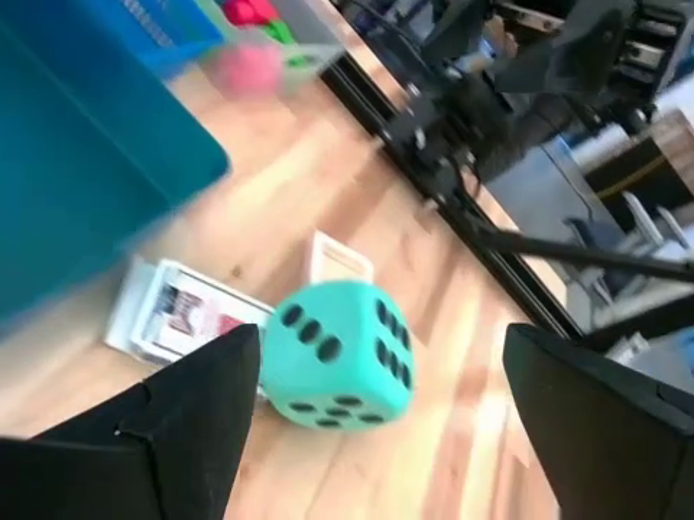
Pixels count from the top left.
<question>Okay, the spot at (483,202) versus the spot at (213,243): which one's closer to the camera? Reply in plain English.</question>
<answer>The spot at (213,243), by the look of it.</answer>
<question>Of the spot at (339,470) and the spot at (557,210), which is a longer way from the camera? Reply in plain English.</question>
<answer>The farther one is the spot at (557,210).</answer>
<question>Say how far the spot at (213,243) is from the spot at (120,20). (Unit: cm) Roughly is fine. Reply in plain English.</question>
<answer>That's roughly 22 centimeters.</answer>
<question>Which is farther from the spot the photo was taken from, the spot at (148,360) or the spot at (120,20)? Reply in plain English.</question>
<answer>Farther: the spot at (120,20)</answer>
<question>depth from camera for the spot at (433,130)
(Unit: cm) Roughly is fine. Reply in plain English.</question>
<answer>Maybe 59 centimeters.</answer>
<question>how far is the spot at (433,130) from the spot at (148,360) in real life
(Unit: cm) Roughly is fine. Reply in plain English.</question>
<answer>Estimated: 44 centimeters.</answer>
